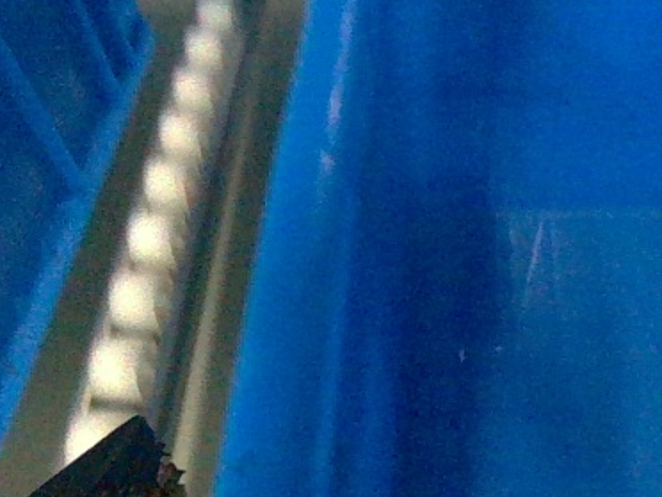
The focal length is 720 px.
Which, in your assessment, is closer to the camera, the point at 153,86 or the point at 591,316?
the point at 591,316

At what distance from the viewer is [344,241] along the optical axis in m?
0.157

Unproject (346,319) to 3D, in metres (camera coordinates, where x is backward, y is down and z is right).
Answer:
(-0.152, 0.015, 0.003)

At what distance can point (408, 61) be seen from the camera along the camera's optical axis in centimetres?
25.4

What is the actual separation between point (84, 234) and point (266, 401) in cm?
27.4

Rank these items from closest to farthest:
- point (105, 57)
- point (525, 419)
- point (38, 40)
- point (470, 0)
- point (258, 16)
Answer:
point (470, 0), point (525, 419), point (38, 40), point (105, 57), point (258, 16)

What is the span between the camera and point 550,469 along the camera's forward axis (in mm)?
276

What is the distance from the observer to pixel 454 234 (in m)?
0.342

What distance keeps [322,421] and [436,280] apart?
0.692 feet

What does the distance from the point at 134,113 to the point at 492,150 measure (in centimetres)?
22.3

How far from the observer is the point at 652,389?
11.35 inches

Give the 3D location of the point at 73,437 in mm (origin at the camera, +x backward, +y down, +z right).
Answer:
(-306, 78, -105)

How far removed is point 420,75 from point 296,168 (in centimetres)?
11.9

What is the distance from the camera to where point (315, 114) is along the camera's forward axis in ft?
0.554

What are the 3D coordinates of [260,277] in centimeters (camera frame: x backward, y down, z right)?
(-14.0, 0.6, -1.3)

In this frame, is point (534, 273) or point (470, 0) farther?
point (534, 273)

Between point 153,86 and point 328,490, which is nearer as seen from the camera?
point 328,490

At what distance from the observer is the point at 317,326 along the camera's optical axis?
135mm

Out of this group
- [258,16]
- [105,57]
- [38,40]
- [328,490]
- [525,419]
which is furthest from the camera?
[258,16]

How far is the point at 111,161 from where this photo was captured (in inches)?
15.89

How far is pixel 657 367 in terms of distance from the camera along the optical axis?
293 mm

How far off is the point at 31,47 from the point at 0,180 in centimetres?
6.3

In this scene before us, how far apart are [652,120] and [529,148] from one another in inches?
1.95
